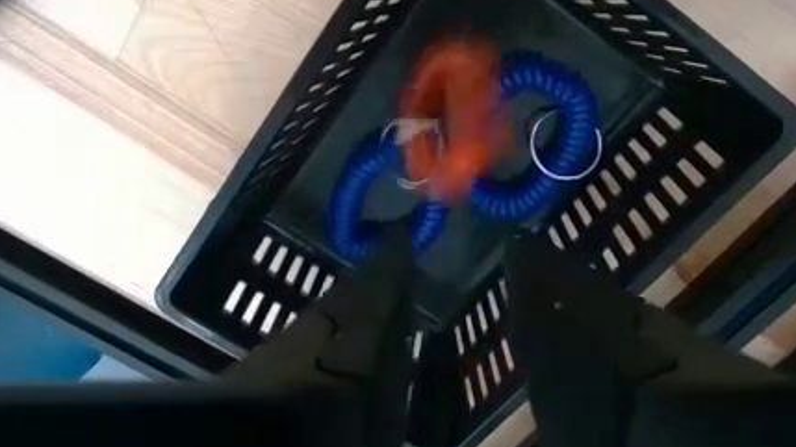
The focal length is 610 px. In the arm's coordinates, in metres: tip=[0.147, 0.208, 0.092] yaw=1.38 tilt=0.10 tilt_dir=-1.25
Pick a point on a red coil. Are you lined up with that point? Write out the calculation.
Red coil: at (457, 101)
Spot straight below the gripper: (467, 92)
Gap right in the image ~ -0.003 m
Gap up in the image ~ -0.004 m
Image right, in the arm's axes = (cos(yaw), sin(yaw)) = (cos(1.38), sin(1.38)) = (0.190, 0.982)
Image up, in the arm's axes = (-sin(yaw), cos(yaw)) = (-0.982, 0.190)
Move = gap right * image right + gap up * image up = -0.003 * (0.190, 0.982) + (-0.004) * (-0.982, 0.190) = (0.003, -0.004) m
Goal = tip + move = (0.147, 0.208) + (0.003, -0.004) = (0.150, 0.204) m
Length of the move = sqrt(0.003**2 + (-0.004)**2) = 0.005 m
Lined up (within 0.02 m)? 0.005 < 0.02, so yes
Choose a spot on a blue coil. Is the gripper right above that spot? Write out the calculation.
Blue coil: at (505, 201)
Spot straight below the gripper: (467, 92)
Gap right in the image ~ 0.015 m
Gap up in the image ~ -0.039 m
Image right, in the arm's axes = (cos(yaw), sin(yaw)) = (cos(1.38), sin(1.38)) = (0.190, 0.982)
Image up, in the arm's axes = (-sin(yaw), cos(yaw)) = (-0.982, 0.190)
Move = gap right * image right + gap up * image up = 0.015 * (0.190, 0.982) + (-0.039) * (-0.982, 0.190) = (0.041, 0.007) m
Goal = tip + move = (0.147, 0.208) + (0.041, 0.007) = (0.188, 0.215) m
Length of the move = sqrt(0.041**2 + 0.007**2) = 0.042 m
Lined up (within 0.02 m)? 0.042 >= 0.02, so no
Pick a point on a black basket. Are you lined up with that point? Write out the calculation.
Black basket: at (264, 277)
Spot straight below the gripper: (467, 92)
Gap right in the image ~ -0.067 m
Gap up in the image ~ -0.063 m
Image right, in the arm's axes = (cos(yaw), sin(yaw)) = (cos(1.38), sin(1.38)) = (0.190, 0.982)
Image up, in the arm's axes = (-sin(yaw), cos(yaw)) = (-0.982, 0.190)
Move = gap right * image right + gap up * image up = -0.067 * (0.190, 0.982) + (-0.063) * (-0.982, 0.190) = (0.049, -0.078) m
Goal = tip + move = (0.147, 0.208) + (0.049, -0.078) = (0.196, 0.130) m
Length of the move = sqrt(0.049**2 + (-0.078)**2) = 0.092 m
Lined up (within 0.02 m)? 0.092 >= 0.02, so no
